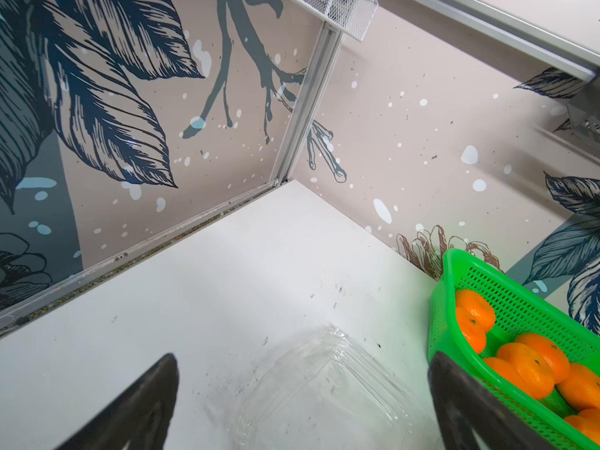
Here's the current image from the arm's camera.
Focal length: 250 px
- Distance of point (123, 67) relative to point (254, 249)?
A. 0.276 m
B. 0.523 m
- A
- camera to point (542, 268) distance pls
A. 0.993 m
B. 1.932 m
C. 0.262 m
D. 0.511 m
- D
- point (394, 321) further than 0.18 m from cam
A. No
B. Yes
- B
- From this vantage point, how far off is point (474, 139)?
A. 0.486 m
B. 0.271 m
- A
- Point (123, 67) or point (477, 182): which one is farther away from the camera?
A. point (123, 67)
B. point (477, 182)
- B
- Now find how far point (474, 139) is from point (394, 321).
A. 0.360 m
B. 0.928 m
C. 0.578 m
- A
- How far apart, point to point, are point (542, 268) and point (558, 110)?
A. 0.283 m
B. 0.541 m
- A
